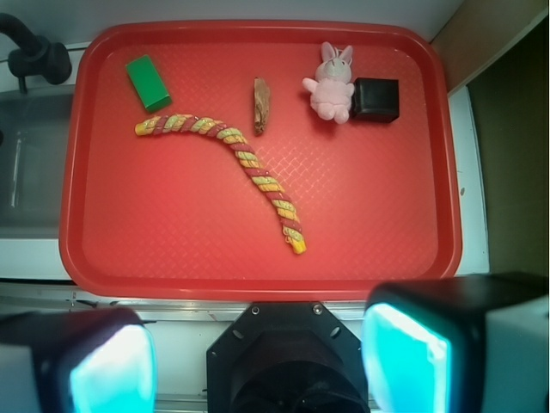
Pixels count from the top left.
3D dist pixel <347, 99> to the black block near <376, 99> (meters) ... 0.03
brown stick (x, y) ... <262, 104>
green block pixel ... <148, 83>
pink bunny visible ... Yes
